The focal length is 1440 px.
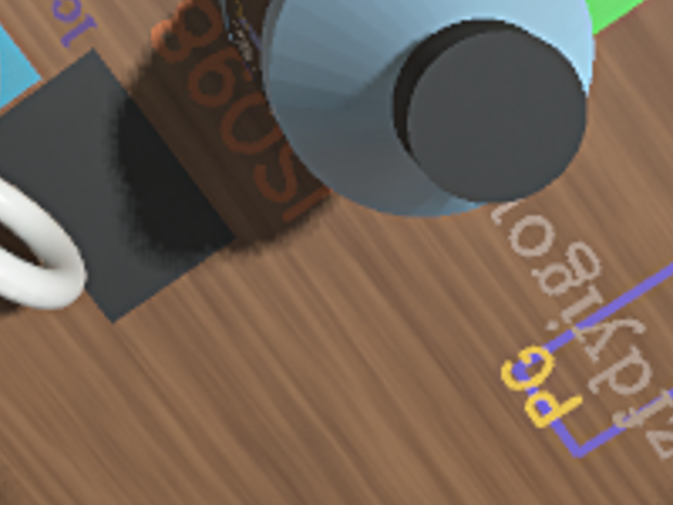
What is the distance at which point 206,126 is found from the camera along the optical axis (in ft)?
1.336

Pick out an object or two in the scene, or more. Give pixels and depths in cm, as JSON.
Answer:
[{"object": "bottle", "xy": [408, 42], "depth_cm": 26.6}]

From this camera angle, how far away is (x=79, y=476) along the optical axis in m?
0.435

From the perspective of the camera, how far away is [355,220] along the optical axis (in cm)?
42.3

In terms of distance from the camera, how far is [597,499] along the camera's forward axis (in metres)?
0.463
